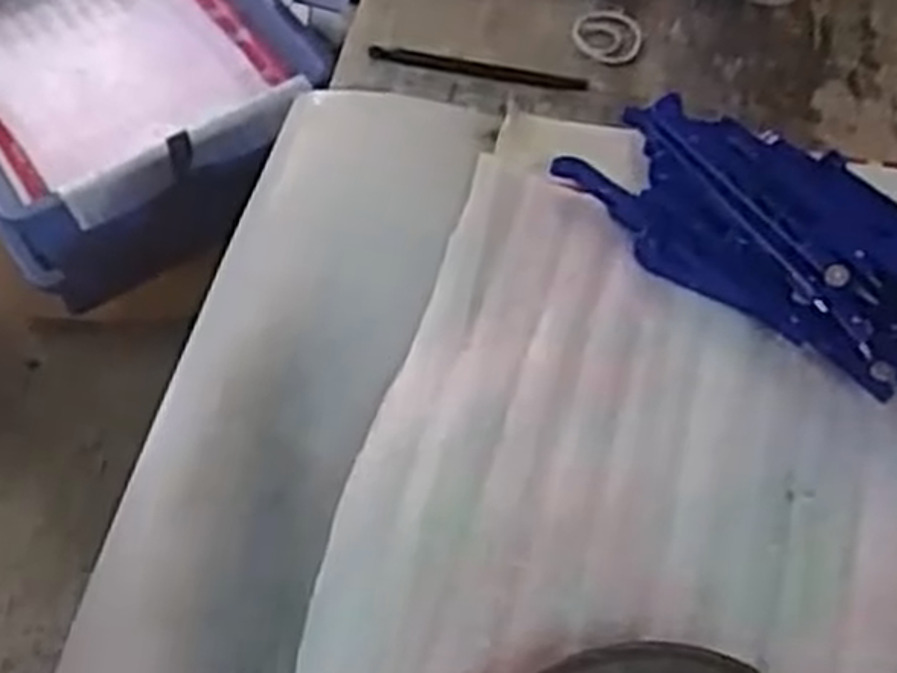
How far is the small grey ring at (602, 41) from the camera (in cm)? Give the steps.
Opposite edges: (570, 37), (643, 37)
True size ≈ 3.3 cm
Size in pixels = 643 - 570 = 73 px
Focal length ≈ 1190 px
Distance = focal length · true size / size in pixels = 1190 · 3.3 / 73 = 53.8 cm
